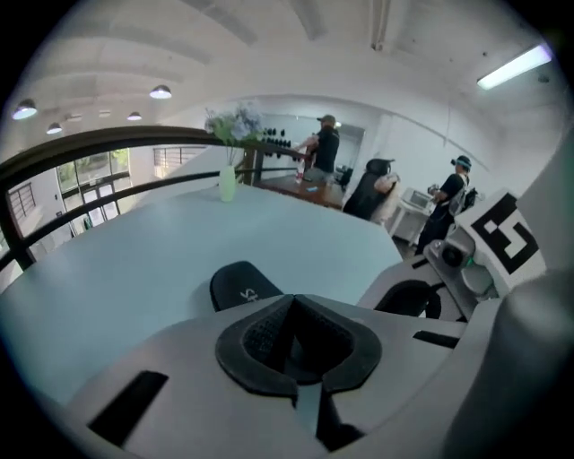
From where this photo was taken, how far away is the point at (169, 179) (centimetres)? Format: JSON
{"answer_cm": 45.3}

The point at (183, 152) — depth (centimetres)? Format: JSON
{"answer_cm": 344.2}

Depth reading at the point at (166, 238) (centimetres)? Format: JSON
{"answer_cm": 22.7}

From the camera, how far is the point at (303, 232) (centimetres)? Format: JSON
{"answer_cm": 35.9}

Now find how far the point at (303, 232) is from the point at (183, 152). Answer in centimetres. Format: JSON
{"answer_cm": 537.2}

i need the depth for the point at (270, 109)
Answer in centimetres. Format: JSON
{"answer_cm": 334.7}

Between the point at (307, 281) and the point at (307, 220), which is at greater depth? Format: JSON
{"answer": "point at (307, 220)"}

